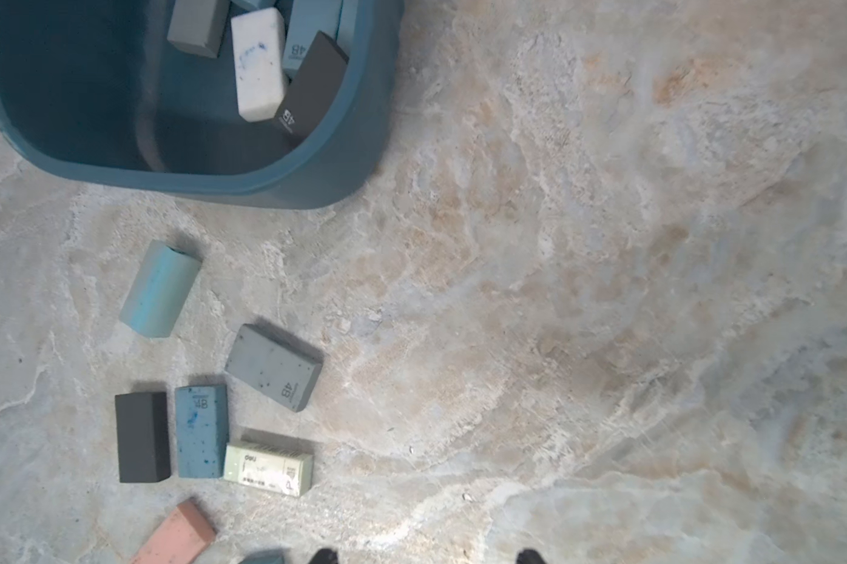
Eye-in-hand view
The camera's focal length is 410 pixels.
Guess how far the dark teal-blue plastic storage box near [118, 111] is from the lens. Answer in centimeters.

It's about 20.9 cm away.

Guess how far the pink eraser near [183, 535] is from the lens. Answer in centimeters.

It's about 21.3 cm away.

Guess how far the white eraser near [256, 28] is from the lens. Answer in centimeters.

It's about 19.7 cm away.

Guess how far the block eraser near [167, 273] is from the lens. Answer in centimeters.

It's about 21.0 cm away.

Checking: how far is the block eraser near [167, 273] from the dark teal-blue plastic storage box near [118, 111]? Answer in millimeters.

About 81 mm, straight-line.

